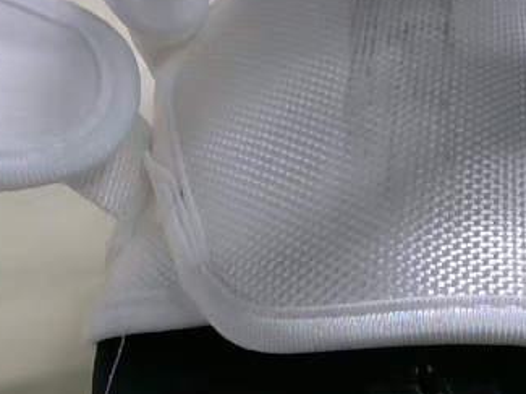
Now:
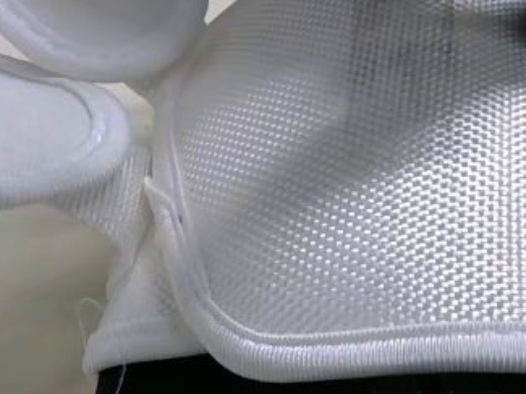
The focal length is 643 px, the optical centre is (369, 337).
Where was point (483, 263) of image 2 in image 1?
[479, 239]
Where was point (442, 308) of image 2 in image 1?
[440, 282]
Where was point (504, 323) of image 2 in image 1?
[499, 297]
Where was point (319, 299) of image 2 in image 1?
[320, 272]
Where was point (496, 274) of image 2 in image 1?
[491, 250]
